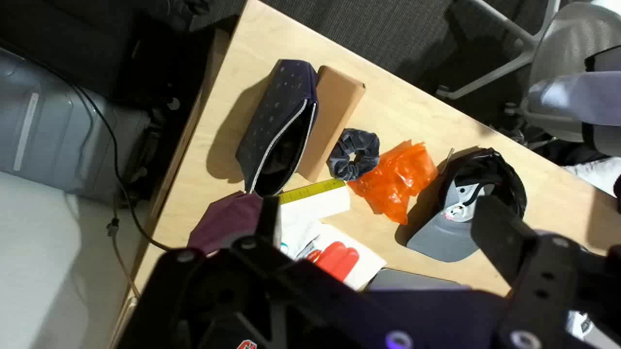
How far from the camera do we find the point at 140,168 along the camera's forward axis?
1.126m

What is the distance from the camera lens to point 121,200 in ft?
3.790

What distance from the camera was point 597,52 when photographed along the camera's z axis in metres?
0.833

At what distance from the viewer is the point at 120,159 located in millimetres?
1091

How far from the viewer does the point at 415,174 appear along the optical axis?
1.996 feet

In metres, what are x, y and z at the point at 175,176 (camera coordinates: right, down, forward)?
(-0.222, 0.002, 0.574)

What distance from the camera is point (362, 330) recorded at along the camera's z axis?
0.072 meters

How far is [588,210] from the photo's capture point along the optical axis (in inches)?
32.12

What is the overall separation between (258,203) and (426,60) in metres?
1.016

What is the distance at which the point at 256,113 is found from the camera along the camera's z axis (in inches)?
20.50

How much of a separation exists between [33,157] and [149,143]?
31.0 centimetres

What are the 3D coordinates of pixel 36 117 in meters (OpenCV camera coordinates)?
(-0.755, -0.158, 0.974)

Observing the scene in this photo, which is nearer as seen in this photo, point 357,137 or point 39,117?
point 357,137

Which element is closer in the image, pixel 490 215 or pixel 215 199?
pixel 490 215

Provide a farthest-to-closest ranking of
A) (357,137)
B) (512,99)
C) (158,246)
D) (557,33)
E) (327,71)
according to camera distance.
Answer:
(512,99) → (557,33) → (158,246) → (357,137) → (327,71)

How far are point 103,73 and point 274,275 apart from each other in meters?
1.055

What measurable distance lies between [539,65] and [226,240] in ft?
3.091
